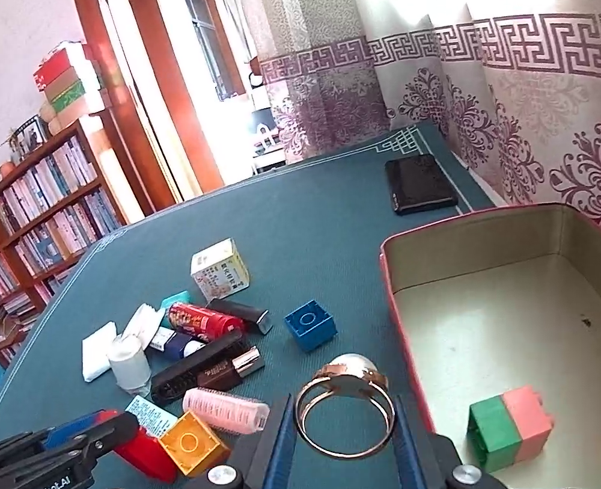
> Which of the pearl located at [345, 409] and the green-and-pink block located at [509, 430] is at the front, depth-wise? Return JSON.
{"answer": "green-and-pink block"}
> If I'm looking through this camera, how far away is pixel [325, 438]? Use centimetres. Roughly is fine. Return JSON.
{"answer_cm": 22}
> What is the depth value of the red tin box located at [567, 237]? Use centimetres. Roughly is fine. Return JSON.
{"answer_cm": 27}
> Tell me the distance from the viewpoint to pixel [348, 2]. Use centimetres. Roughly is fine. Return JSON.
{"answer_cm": 54}
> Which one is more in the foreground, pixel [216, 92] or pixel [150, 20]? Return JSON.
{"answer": "pixel [150, 20]"}
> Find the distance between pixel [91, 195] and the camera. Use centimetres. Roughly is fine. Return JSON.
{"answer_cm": 139}
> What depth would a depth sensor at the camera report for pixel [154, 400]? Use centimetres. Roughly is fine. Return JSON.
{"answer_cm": 29}
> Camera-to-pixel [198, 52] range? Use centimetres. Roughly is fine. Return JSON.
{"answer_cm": 276}
